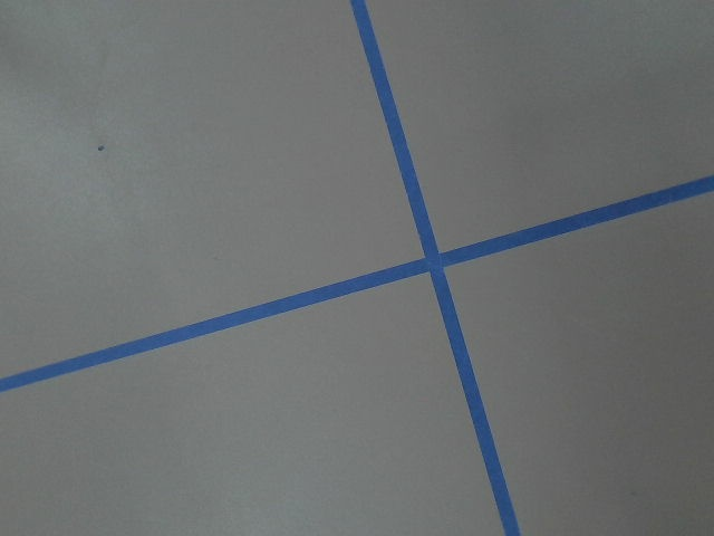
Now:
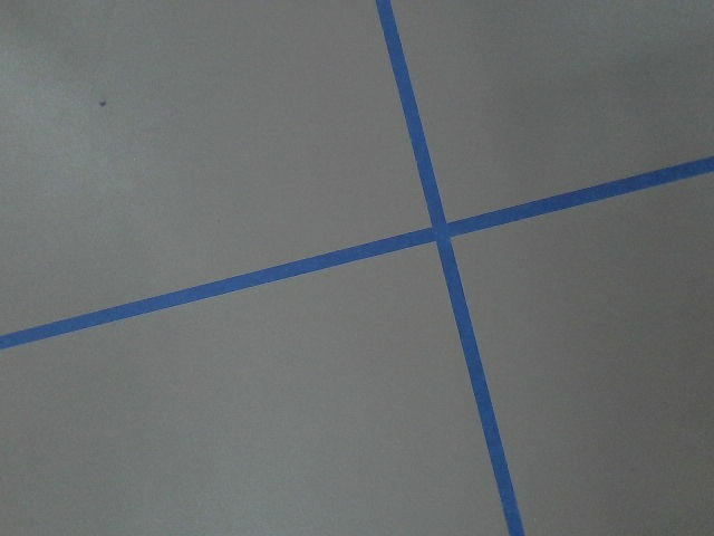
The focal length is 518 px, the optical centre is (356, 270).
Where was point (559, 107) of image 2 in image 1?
[547, 134]
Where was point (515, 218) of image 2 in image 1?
[508, 246]
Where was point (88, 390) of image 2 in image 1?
[97, 426]
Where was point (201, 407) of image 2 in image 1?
[205, 441]
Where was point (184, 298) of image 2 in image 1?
[185, 335]
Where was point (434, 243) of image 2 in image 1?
[428, 274]
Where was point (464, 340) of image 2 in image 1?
[461, 369]
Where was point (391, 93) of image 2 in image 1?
[379, 126]
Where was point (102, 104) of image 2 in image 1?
[100, 149]
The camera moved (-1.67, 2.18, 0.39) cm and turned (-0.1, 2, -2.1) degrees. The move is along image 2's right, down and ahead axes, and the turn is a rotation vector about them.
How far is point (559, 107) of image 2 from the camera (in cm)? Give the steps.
Same point in image 1: (547, 134)
Lens distortion: small
Corrected for the turn = (547, 134) rotated by (0.1, -2, 2.1) degrees = (532, 141)
Disparity in y = 141 - 107 = 34 px
Pixels from centre = 141 - 270 = -129 px
Depth = (focal length * move down - pixels from centre * move ahead) / disparity = (518 * 2.18 - (-129) * 0.39) / 34 = (1129.24 - (-50.31)) / 34 = 1179.55 / 34 = 34.7 cm
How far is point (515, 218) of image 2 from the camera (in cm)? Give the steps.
Same point in image 1: (508, 246)
Lens distortion: small
Corrected for the turn = (508, 246) rotated by (0.1, -2, 2.1) degrees = (489, 251)
Disparity in y = 251 - 218 = 33 px
Pixels from centre = 251 - 270 = -19 px
Depth = (focal length * move down - pixels from centre * move ahead) / disparity = (518 * 2.18 - (-19) * 0.39) / 33 = (1129.24 - (-7.41)) / 33 = 1136.65 / 33 = 34.4 cm
